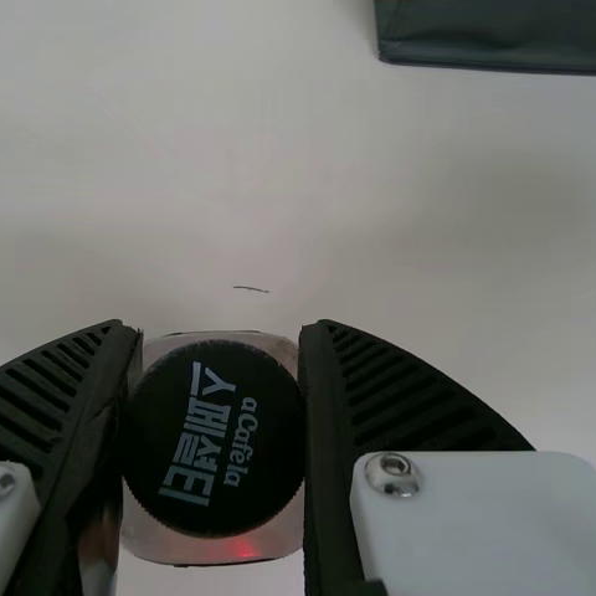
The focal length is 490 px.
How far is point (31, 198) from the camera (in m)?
0.320
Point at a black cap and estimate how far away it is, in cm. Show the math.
Location: (216, 415)
Endpoints: (214, 340), (214, 537)
Size in the image = 537 − 340 = 197 px
Real size ≈ 3.9 cm
Depth = focal length × real size ÷ size in the image = 490 × 3.9 ÷ 197 = 9.7 cm
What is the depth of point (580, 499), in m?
0.064
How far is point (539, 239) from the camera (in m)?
0.355
